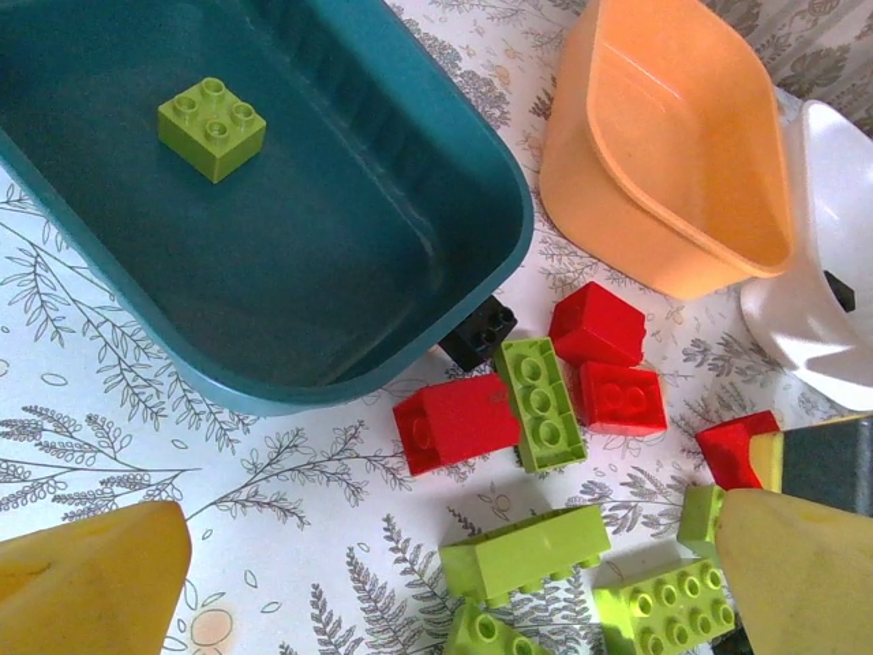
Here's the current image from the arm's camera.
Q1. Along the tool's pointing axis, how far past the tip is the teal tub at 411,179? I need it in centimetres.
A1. 20.7 centimetres

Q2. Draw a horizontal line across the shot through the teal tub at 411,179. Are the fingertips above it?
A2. No

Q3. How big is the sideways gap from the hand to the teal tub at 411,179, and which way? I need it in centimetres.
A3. Left by 1.8 centimetres

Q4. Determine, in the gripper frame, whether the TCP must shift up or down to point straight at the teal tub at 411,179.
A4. Up

